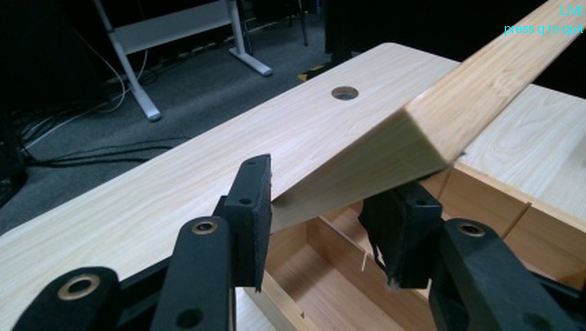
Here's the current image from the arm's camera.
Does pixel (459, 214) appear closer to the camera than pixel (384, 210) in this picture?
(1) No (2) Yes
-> (1)
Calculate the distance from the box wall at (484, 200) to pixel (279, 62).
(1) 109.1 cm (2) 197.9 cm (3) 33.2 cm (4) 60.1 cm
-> (2)
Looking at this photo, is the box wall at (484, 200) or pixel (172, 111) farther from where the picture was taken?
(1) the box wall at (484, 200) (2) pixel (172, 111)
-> (2)
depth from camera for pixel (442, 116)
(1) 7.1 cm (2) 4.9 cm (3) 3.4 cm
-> (2)
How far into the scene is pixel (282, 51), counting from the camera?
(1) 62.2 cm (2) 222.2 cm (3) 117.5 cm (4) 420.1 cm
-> (2)
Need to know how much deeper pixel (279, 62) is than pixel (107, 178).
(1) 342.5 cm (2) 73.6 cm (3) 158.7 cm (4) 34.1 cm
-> (2)
